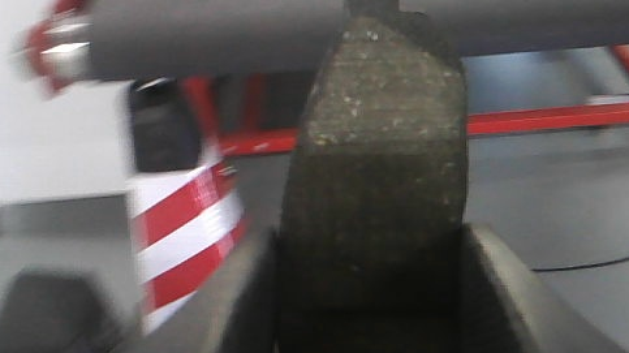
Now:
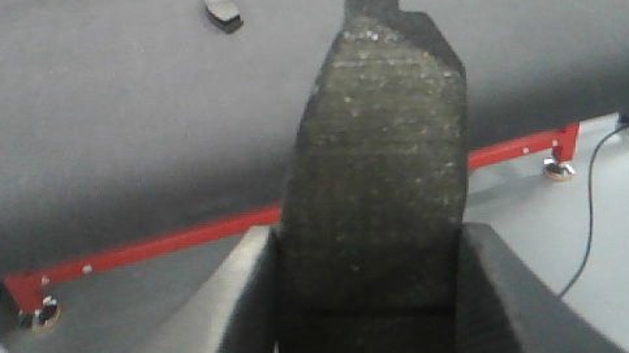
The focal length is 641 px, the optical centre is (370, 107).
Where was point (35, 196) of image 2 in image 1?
[281, 22]
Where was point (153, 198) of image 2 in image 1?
hidden
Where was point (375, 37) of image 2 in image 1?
moved
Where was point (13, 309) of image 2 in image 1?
hidden
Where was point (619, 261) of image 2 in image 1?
out of view
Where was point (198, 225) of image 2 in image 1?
hidden
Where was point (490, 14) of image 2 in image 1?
out of view
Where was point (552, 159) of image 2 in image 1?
out of view
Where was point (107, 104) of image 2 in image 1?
out of view
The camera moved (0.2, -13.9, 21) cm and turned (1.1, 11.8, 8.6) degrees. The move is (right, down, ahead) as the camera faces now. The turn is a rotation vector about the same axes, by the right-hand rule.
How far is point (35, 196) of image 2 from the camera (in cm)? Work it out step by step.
Same point in image 1: (281, 22)
Lens distortion: small
Corrected for the turn = (281, 22) rotated by (-1.1, -11.8, -8.6) degrees = (130, 55)
Disparity in y = 55 - 196 = -141 px
Pixels from centre = 55 - 107 = -52 px
Depth = (focal length * move down - pixels from centre * move ahead) / disparity = (641 * (-13.9) - (-52) * 21) / (-141) = (-8909.9 - (-1092)) / (-141) = -7817.9 / (-141) = 55.4 cm
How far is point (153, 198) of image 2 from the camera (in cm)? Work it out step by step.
Same point in image 1: hidden, so can't triangulate
Estimated depth ~ 57.0 cm
